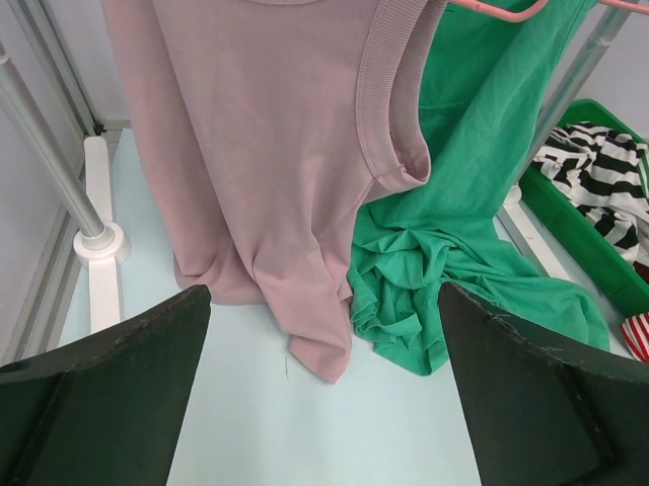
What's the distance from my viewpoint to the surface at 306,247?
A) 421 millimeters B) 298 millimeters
A
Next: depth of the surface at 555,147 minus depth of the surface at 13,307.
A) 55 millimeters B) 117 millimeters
B
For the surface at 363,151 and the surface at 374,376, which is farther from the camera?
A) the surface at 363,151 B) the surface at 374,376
B
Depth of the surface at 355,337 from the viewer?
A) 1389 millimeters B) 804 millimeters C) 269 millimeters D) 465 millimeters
D
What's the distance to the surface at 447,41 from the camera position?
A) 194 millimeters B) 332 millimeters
B
